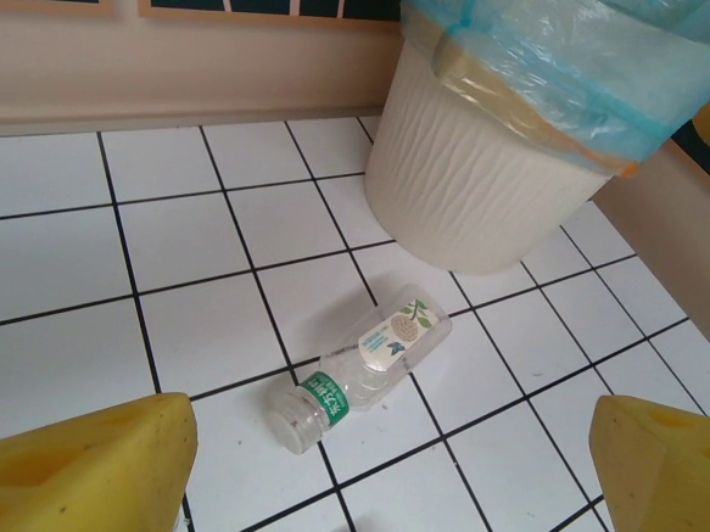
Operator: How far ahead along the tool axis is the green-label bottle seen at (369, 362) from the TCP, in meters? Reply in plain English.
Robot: The approach depth from the fingertips to the green-label bottle seen at (369, 362) is about 0.216 meters.
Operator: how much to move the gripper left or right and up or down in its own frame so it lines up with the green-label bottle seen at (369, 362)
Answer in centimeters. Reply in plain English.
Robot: The in-plane displacement from the gripper axis to the green-label bottle seen at (369, 362) amounts to 1.5 centimeters left and 17.0 centimeters down.
